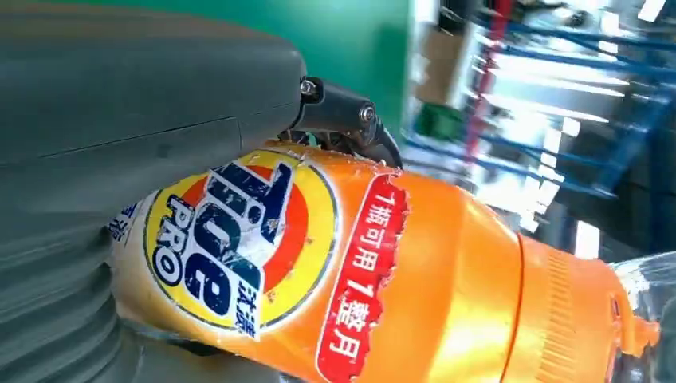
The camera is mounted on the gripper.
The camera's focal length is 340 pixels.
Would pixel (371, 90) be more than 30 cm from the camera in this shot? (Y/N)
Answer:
Y
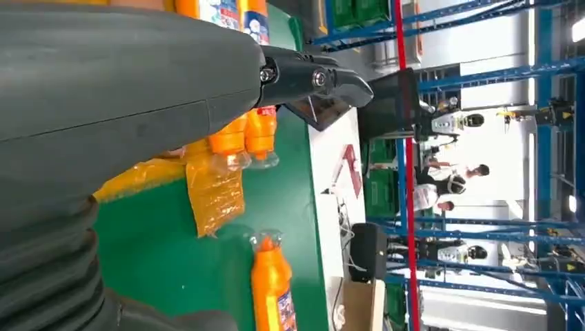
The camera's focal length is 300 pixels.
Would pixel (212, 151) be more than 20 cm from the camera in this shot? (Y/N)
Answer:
Y
